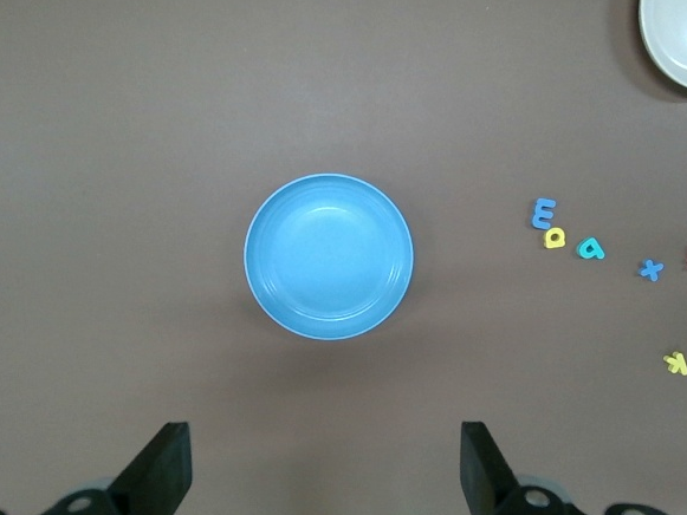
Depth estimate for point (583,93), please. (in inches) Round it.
21 inches.
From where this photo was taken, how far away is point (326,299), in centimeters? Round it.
56 centimeters.
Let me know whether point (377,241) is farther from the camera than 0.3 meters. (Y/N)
Y.
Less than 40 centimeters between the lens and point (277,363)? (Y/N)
N.
